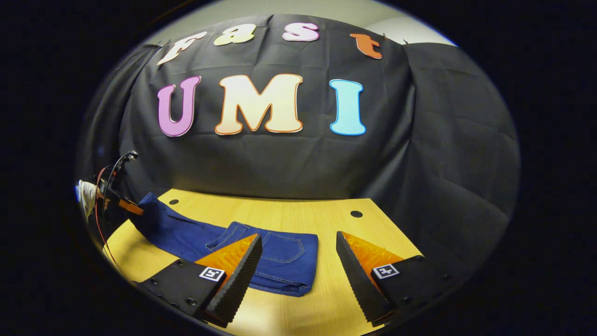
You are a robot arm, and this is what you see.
### Report the depth value at the surface at (320, 212). (in centimetres)
57.1 cm

### Find the depth of the surface at (181, 104). (in centimetres)
42.5 cm

### From the camera, how far is the surface at (277, 160) (centimetres)?
57.9 cm

### Is the surface at (418, 204) farther from the camera than the surface at (331, 243), or is it the other way around?
the surface at (418, 204)

### Can you tell me whether the surface at (370, 111) or the surface at (406, 175) is closer to the camera?
the surface at (370, 111)

